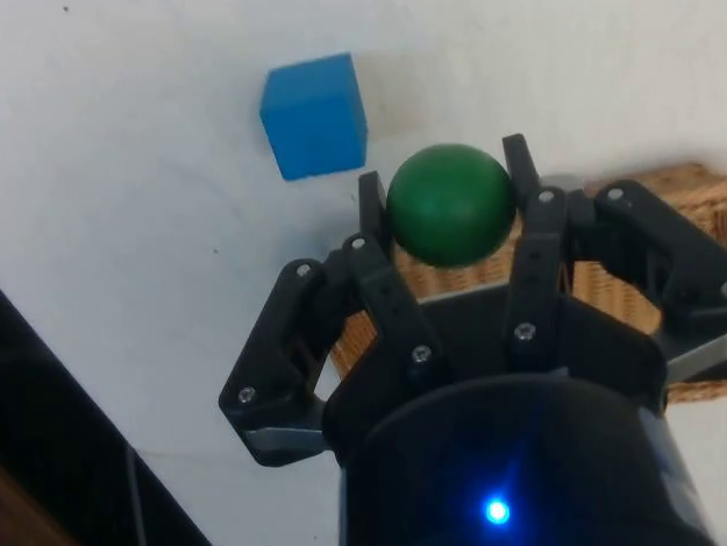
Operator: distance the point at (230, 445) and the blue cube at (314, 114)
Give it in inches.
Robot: About 15.3 inches.
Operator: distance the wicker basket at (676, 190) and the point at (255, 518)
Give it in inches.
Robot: About 21.5 inches.
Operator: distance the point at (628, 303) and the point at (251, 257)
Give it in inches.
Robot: About 10.9 inches.
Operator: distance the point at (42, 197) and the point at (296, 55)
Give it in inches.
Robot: About 8.3 inches.
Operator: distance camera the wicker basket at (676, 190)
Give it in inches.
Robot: Roughly 16.2 inches.
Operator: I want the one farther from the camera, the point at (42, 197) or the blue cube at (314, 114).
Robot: The point at (42, 197), by depth.
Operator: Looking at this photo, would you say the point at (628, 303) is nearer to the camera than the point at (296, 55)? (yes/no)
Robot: No.
